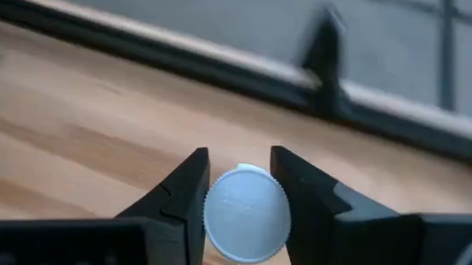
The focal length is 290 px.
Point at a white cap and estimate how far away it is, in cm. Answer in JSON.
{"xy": [246, 205], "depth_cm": 8.0}
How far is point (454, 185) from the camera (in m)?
0.204
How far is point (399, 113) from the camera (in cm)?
21.7
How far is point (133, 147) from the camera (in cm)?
21.4
